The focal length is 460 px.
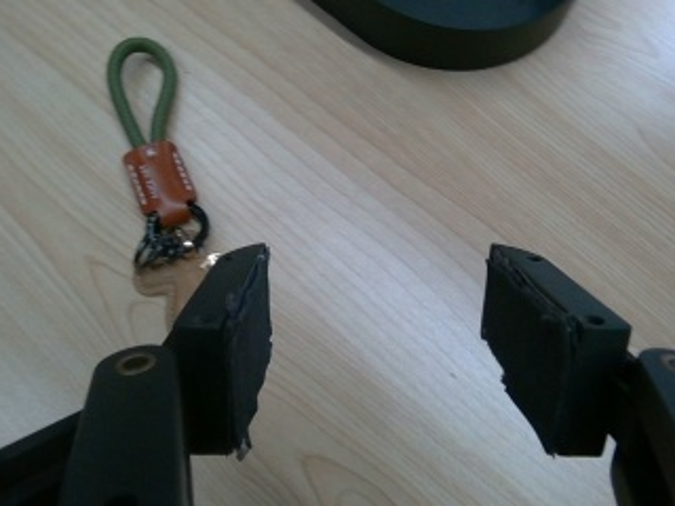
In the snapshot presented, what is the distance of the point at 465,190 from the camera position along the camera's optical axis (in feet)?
0.73

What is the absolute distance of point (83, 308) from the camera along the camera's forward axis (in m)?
0.20

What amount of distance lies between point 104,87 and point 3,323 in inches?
4.93

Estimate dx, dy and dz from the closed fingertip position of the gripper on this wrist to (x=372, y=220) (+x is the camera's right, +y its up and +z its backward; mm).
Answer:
(7, 22, -105)

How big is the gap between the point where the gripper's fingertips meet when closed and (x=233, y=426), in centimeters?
5.2

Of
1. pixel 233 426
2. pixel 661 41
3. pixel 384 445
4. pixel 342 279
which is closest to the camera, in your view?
pixel 233 426

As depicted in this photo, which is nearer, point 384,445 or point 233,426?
point 233,426

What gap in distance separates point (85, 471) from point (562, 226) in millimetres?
220

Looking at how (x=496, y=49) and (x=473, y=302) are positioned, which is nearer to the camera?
(x=473, y=302)

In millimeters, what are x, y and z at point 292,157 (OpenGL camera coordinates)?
(-22, 47, -227)

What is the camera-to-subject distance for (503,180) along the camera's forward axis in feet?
0.74

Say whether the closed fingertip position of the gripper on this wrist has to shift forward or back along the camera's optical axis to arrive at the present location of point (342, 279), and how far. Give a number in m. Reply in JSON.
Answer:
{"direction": "forward", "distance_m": 0.097}

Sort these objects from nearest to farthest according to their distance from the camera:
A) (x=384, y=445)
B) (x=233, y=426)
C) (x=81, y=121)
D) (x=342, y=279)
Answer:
1. (x=233, y=426)
2. (x=384, y=445)
3. (x=342, y=279)
4. (x=81, y=121)

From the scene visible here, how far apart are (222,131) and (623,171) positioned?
0.665 feet

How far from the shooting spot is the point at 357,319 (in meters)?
0.20

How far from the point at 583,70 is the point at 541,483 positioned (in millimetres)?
209

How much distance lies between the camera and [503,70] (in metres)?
0.25

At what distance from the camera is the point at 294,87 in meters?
0.24

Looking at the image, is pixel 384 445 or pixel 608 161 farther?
pixel 608 161

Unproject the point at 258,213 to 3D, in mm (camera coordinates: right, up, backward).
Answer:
(-37, 18, -217)

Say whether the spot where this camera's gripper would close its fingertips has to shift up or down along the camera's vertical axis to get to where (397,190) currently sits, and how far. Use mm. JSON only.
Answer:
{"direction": "up", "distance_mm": 37}

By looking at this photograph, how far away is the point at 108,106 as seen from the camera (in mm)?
233

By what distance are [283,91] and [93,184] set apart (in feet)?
0.34

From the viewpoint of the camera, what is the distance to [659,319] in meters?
0.21

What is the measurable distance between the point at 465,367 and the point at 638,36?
21.4 cm

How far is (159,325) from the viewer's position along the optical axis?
20.1 centimetres

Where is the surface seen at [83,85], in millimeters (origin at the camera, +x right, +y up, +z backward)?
(-132, 87, -237)
